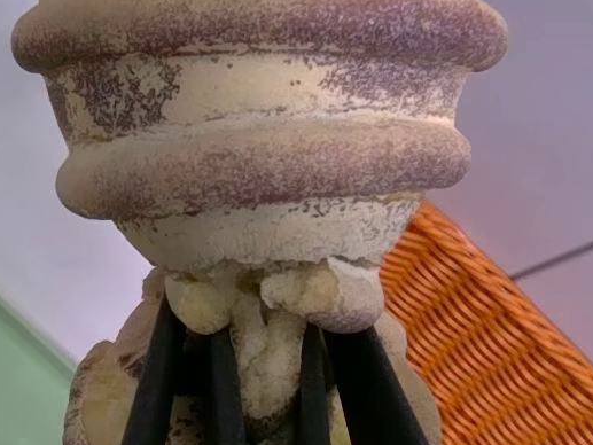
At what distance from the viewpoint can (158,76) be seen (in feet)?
0.26

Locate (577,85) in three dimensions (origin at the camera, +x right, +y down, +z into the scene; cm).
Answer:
(10.6, -5.2, 30.9)

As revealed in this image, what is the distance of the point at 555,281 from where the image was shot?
379mm

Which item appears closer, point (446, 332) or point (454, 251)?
point (454, 251)

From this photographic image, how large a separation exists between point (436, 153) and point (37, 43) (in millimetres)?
47

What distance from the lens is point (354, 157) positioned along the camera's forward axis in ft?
0.26

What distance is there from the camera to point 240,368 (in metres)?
0.09

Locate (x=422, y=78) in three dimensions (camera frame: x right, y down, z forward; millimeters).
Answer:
(13, -15, 85)

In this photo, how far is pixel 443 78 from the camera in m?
0.09

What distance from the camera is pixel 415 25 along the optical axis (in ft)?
0.26

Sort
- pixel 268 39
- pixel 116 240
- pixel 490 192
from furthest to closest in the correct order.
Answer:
pixel 116 240, pixel 490 192, pixel 268 39

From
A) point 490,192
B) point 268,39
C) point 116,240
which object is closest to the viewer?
point 268,39

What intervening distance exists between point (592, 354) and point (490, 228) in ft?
0.28

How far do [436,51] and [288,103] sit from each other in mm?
17

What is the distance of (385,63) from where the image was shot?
0.267ft

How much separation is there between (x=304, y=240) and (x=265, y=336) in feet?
0.05

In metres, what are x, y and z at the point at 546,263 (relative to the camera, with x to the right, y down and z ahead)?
(0.117, 0.020, 0.375)

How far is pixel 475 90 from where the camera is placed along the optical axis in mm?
336

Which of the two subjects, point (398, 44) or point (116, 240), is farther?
point (116, 240)

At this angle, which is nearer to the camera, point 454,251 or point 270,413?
point 270,413

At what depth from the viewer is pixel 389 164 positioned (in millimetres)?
81

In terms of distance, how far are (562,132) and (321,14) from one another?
10.72 inches
